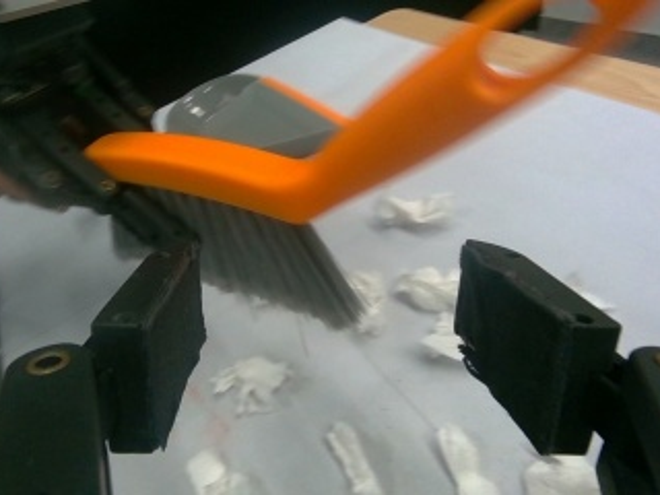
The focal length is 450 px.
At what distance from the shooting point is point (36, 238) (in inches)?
15.26

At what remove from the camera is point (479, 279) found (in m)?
0.09

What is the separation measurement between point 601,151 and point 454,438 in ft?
0.81

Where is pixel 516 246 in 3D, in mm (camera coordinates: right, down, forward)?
(119, -1, 299)

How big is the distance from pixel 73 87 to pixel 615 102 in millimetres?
396

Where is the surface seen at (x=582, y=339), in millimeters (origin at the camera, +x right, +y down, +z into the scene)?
(38, 14, 72)

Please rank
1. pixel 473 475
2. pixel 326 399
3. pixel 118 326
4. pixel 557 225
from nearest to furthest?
pixel 118 326 < pixel 473 475 < pixel 326 399 < pixel 557 225

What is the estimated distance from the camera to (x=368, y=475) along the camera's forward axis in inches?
8.53

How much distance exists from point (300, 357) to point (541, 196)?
0.20 m

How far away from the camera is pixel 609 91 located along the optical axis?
0.42 m

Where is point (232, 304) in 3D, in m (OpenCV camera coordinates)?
(-0.068, 0.039, 0.304)

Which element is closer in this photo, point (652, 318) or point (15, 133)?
point (15, 133)

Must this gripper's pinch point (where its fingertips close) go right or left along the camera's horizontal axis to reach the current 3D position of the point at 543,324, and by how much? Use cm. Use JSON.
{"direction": "right", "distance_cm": 3.6}

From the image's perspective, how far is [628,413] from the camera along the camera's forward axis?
68 mm

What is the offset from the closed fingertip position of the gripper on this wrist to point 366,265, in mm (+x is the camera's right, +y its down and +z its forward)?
(25, 5, 196)

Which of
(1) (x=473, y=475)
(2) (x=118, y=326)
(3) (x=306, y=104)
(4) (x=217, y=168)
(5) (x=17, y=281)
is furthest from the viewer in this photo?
(3) (x=306, y=104)

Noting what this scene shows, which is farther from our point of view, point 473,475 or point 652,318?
point 652,318

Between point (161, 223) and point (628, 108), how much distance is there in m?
0.37

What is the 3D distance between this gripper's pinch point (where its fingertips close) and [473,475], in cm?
15.1

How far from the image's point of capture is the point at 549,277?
86 millimetres

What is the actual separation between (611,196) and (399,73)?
0.815 feet

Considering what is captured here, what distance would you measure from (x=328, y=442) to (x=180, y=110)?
0.38 m

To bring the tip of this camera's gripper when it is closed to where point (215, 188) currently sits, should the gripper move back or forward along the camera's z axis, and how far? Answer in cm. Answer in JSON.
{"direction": "forward", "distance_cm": 5.5}

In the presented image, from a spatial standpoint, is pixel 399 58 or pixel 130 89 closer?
pixel 130 89

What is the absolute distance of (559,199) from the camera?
0.32m

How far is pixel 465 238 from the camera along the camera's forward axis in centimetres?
31.1

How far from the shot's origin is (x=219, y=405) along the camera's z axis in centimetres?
25.5
